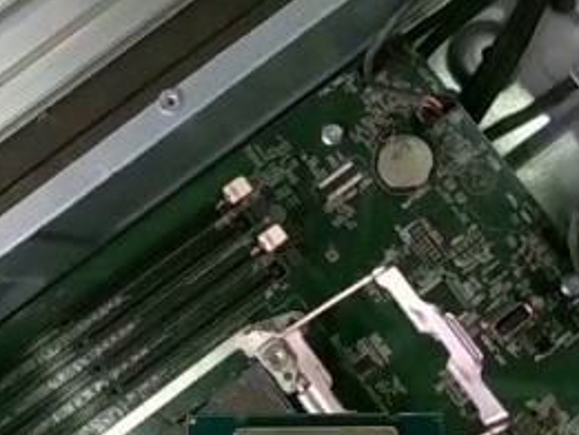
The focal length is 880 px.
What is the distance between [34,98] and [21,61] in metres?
0.017

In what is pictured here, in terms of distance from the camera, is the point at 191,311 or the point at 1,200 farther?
the point at 191,311

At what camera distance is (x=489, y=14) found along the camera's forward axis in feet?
1.120

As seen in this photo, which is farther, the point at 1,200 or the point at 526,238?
the point at 526,238

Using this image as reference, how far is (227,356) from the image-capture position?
0.317 meters

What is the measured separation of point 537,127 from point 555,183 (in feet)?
0.073

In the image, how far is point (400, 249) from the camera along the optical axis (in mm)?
321

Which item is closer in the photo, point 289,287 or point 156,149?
point 156,149

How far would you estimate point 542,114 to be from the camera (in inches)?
13.36

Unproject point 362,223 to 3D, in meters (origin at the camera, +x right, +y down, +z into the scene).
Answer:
(0.026, 0.002, 0.321)

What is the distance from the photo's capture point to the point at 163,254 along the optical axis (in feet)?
1.040

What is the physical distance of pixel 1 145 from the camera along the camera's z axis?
0.561 ft

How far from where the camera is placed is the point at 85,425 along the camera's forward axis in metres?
0.316

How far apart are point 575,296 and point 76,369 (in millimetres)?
180

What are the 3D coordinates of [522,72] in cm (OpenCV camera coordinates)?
(9.0, -5.7, 34.2)

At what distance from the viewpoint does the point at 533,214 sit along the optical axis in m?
0.322

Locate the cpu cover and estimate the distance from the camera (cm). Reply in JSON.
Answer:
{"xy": [453, 345], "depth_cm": 28.2}

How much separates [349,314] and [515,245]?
6.5 centimetres
